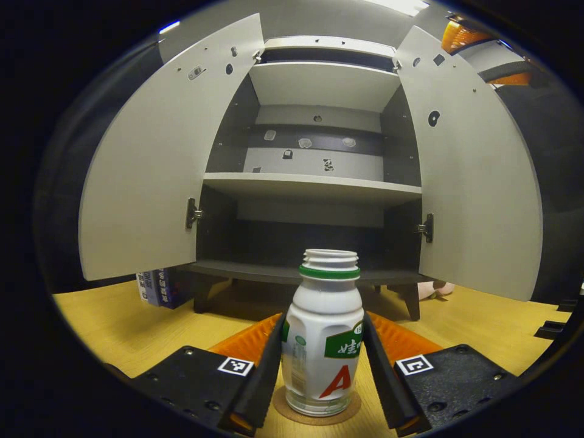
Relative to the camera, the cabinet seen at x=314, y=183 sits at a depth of 0.372 m.
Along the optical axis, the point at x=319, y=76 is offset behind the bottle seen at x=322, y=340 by 0.377 m.
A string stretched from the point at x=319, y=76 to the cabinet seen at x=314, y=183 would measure 0.462 m.
